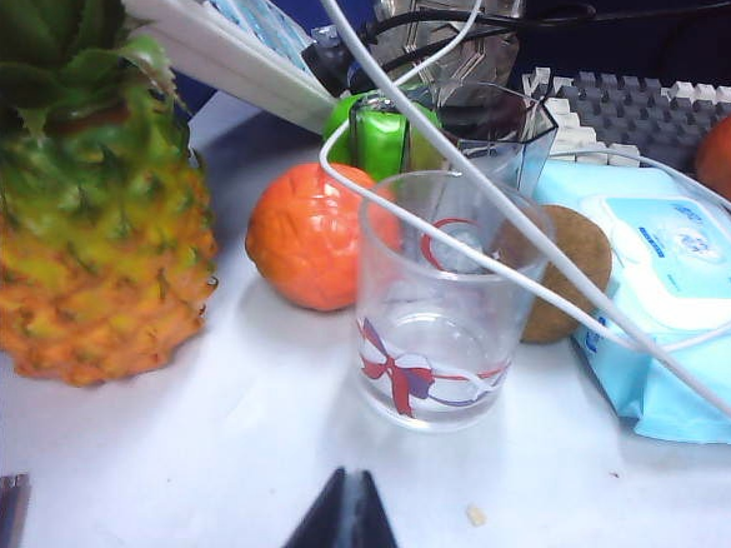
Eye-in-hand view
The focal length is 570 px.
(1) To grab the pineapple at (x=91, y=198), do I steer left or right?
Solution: left
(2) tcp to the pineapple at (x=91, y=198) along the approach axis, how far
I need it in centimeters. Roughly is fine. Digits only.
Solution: 12
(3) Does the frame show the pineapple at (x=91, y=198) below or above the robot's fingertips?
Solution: above
